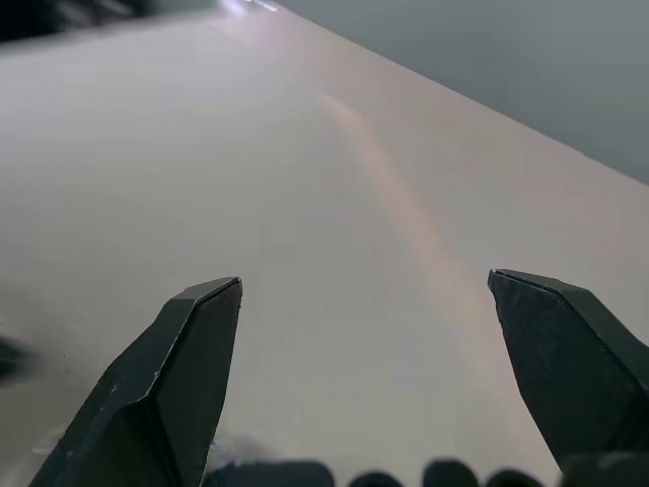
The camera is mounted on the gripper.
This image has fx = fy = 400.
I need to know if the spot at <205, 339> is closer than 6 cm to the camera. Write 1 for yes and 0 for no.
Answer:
0
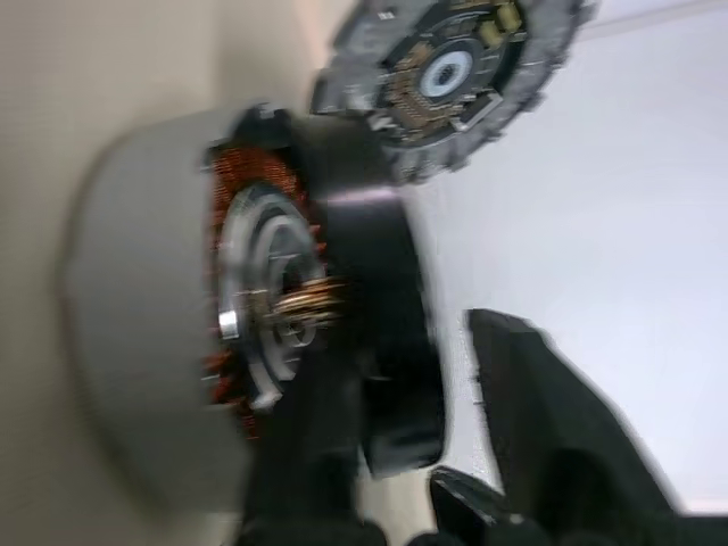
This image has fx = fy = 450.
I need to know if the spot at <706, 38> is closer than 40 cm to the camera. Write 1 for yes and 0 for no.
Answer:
0
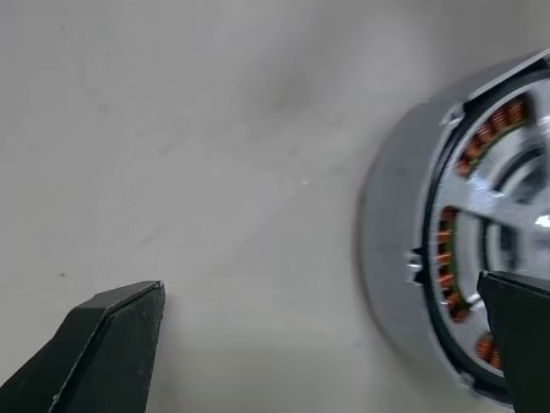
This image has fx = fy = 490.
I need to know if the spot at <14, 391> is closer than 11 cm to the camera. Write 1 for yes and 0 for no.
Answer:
1
